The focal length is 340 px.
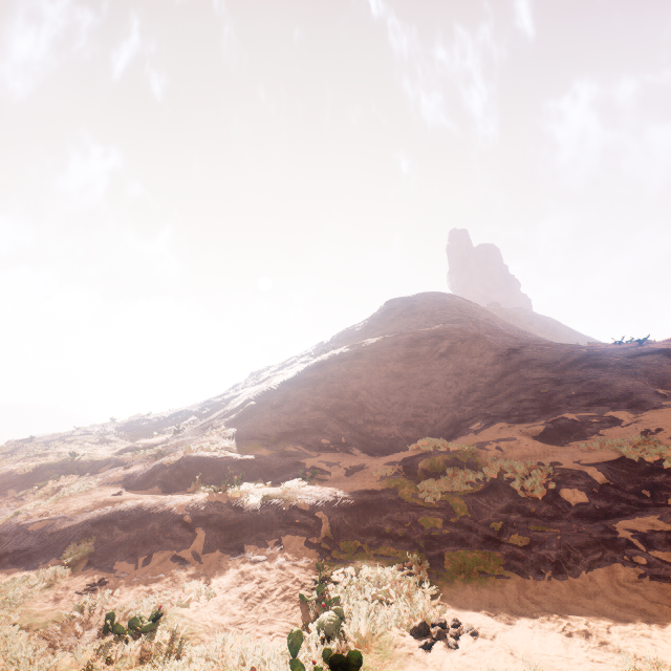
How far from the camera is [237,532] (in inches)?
313

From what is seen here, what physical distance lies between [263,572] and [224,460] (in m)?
6.55

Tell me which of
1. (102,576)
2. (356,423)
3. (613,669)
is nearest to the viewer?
(613,669)

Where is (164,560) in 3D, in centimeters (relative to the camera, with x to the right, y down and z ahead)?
(-379, 497, 742)

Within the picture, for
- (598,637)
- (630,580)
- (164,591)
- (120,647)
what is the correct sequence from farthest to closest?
(164,591)
(630,580)
(120,647)
(598,637)

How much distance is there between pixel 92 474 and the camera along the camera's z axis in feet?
53.8

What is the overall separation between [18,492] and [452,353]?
71.7ft

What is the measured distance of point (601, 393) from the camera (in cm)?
1192

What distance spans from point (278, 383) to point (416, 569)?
14.9 meters

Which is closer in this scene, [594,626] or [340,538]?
[594,626]

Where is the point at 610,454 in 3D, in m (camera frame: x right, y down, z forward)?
(6.50, 2.81, 7.92)

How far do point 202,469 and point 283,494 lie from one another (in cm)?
469

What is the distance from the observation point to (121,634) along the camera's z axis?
16.5ft

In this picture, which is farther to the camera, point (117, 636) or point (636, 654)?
point (117, 636)

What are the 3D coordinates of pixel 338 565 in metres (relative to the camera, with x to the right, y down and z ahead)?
(0.05, 4.43, 6.46)

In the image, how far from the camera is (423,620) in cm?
458

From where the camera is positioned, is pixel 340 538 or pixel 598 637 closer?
pixel 598 637

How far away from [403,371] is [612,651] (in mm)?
14311

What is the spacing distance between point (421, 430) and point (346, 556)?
30.0ft

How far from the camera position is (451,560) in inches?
244

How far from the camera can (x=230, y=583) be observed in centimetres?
629

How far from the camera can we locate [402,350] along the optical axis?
19.2m

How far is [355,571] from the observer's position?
615 cm
